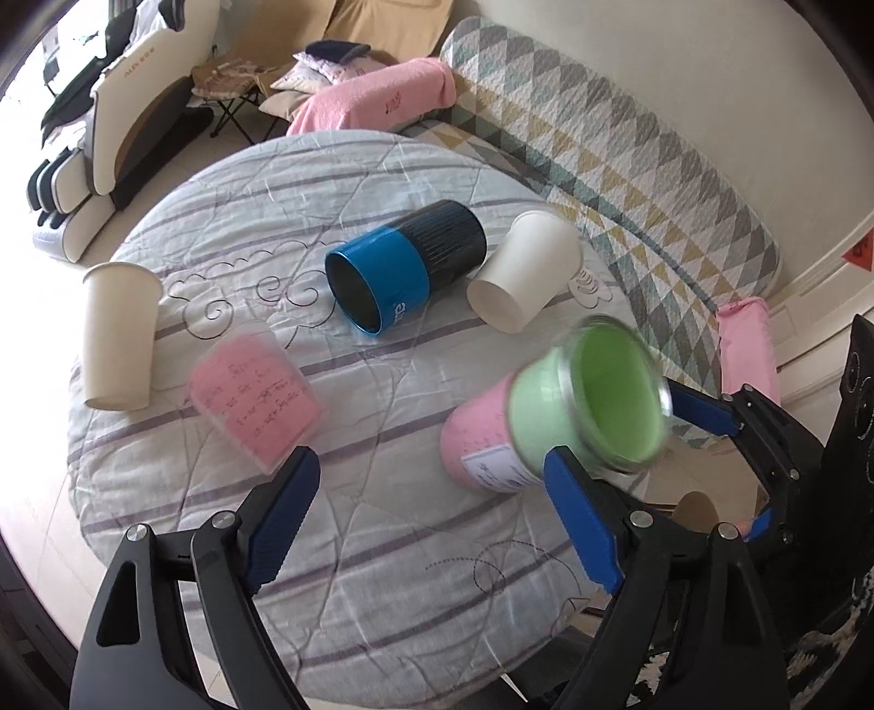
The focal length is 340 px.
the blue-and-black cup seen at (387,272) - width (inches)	2
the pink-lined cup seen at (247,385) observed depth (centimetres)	15
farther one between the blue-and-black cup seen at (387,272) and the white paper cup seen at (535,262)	white paper cup
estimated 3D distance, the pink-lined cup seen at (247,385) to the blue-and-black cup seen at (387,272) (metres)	0.10
